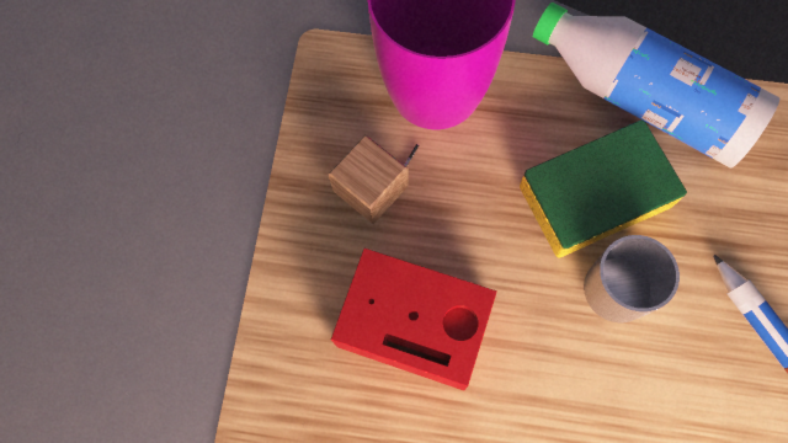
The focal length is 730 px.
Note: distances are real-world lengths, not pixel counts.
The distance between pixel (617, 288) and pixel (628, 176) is 8.3 cm.
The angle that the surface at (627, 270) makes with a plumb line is 90 deg.
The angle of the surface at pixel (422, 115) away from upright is 7 deg.
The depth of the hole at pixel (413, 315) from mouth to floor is 0.5 cm.
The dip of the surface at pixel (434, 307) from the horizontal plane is 0 deg.
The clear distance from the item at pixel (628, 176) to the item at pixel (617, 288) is 1.3 cm.
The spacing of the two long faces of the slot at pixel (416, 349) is 0.8 cm.
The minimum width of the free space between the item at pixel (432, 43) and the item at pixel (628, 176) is 6.3 cm.
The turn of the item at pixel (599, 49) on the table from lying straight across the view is 33 deg.
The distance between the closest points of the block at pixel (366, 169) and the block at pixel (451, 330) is 2.9 cm.
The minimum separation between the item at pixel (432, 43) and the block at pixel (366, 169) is 3.5 cm.
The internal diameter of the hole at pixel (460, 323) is 2.4 cm.
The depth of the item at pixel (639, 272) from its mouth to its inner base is 5.2 cm.
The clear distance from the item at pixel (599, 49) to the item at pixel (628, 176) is 0.5 cm.
